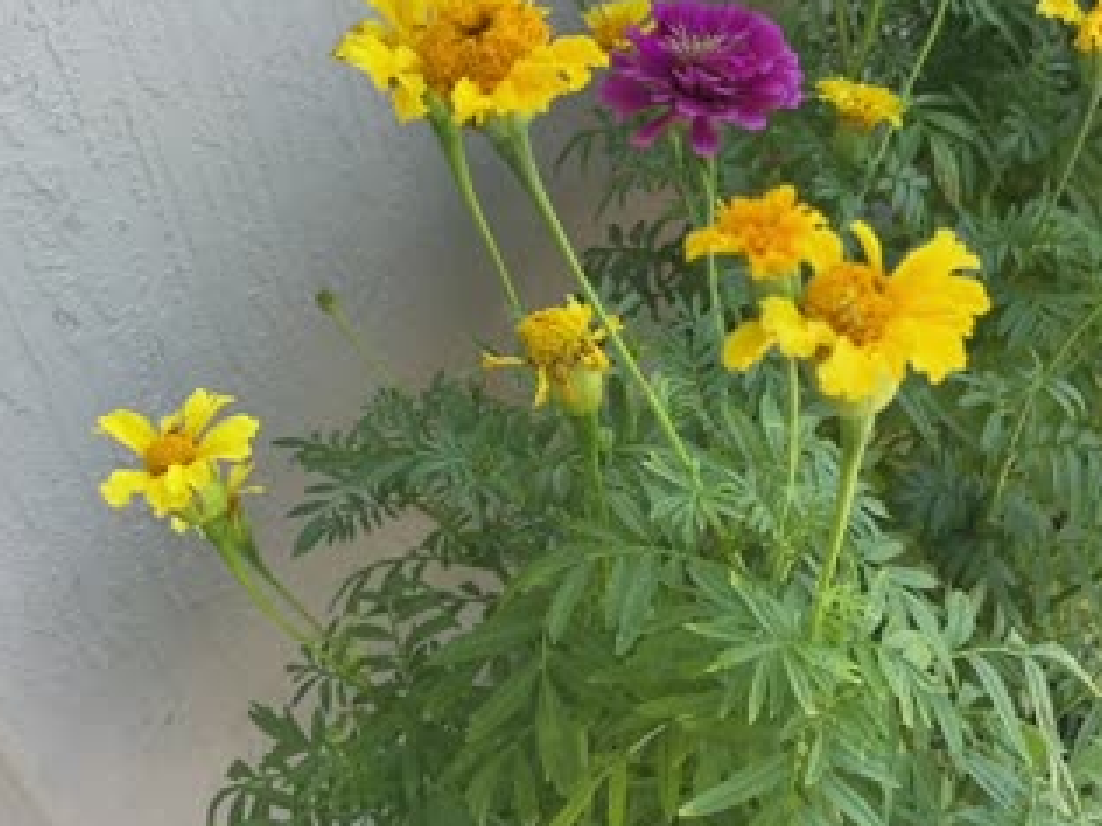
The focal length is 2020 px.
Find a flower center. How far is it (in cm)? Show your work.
Location: (481, 40)
Opposite edges: (421, 61), (544, 19)
Apparent size = sqrt((544 - 421)^2 + (61 - 19)^2) = 130 px
Real size ≈ 3.0 cm
Distance = focal length * real size / apparent size = 2020 * 3.0 / 130 = 46.6 cm
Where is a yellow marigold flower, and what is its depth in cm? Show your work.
Location: (467, 36)
Opposite edges: (362, 22), (603, 61)
Apparent size = sqrt((603 - 362)^2 + (61 - 22)^2) = 244 px
Real size ≈ 5.7 cm
Distance = focal length * real size / apparent size = 2020 * 5.7 / 244 = 47.2 cm
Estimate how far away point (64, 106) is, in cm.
57.1
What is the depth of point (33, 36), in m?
0.554
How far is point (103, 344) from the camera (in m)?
0.612
